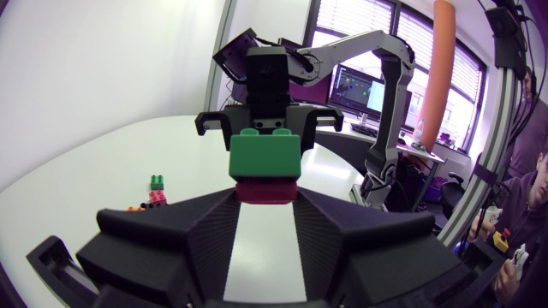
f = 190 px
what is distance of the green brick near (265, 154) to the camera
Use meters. The green brick near (265, 154) is at a depth of 0.085 meters.
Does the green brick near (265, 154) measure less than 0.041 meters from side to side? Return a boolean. true
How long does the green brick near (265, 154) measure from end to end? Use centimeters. In the real world, the longest dimension of the green brick near (265, 154) is about 3.1 centimeters.
